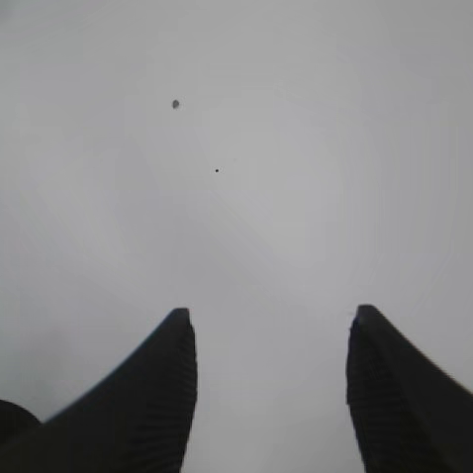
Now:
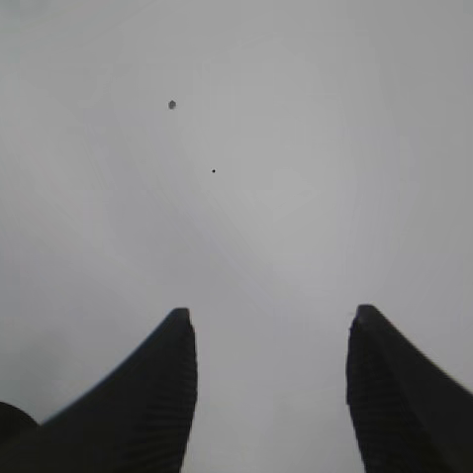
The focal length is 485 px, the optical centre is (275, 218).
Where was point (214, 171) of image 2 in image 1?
[217, 171]
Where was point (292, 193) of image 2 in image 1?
[294, 193]
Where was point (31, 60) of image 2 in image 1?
[34, 59]
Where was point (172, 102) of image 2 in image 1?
[175, 101]
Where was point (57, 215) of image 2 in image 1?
[60, 214]
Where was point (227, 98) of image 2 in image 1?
[229, 98]
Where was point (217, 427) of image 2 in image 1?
[218, 427]
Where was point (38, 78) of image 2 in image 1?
[41, 77]
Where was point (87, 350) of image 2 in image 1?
[89, 349]
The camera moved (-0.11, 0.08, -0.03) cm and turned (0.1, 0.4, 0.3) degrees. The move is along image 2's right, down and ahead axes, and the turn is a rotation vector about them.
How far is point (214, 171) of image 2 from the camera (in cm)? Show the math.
Same point in image 1: (217, 171)
Lens distortion: small
With the camera's turn undone = (217, 171) rotated by (-0.1, -0.4, -0.3) degrees = (213, 172)
Disparity in x = 213 - 214 = -1 px, too small to triangulate
Estimated depth ≈ 37.2 cm
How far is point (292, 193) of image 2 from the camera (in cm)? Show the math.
Same point in image 1: (294, 193)
Lens distortion: small
With the camera's turn undone = (294, 193) rotated by (-0.1, -0.4, -0.3) degrees = (290, 194)
Disparity in x = 290 - 292 = -2 px, too small to triangulate
Estimated depth ≈ 38.2 cm
